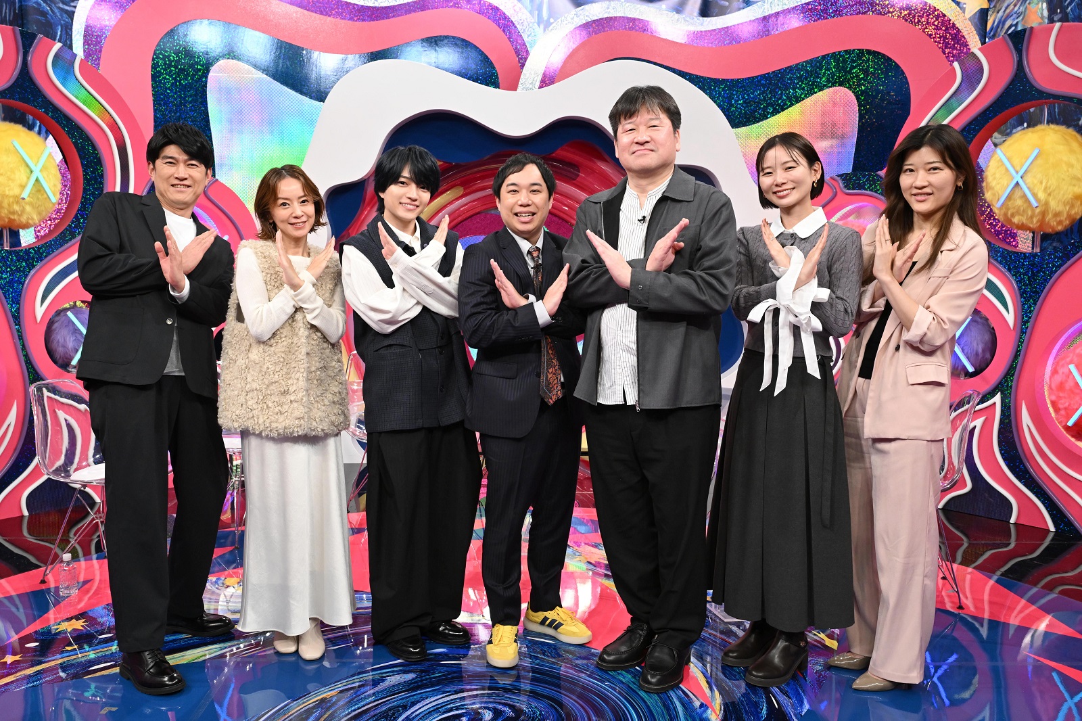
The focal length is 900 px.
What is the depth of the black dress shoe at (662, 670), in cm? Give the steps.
Edges: (665, 644), (651, 692)
True size across the view ≈ 16.0 cm
Apparent size = sqrt((665 - 651)^2 + (692 - 644)^2) = 50 px
Depth = focal length * true size / apparent size = 900 * 16.0 / 50 = 288.0 cm
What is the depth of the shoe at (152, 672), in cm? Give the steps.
Edges: (119, 673), (180, 674)
True size across the view ≈ 19.0 cm
Apparent size = sqrt((180 - 119)^2 + (674 - 673)^2) = 61 px
Depth = focal length * true size / apparent size = 900 * 19.0 / 61 = 280.3 cm
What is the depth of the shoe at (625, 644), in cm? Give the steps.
Edges: (600, 668), (648, 625)
True size across the view ≈ 21.4 cm
Apparent size = sqrt((648 - 600)^2 + (668 - 625)^2) = 64 px
Depth = focal length * true size / apparent size = 900 * 21.4 / 64 = 300.9 cm
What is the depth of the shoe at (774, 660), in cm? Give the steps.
Edges: (803, 632), (760, 686)
True size across the view ≈ 22.2 cm
Apparent size = sqrt((803 - 760)^2 + (686 - 632)^2) = 69 px
Depth = focal length * true size / apparent size = 900 * 22.2 / 69 = 289.6 cm
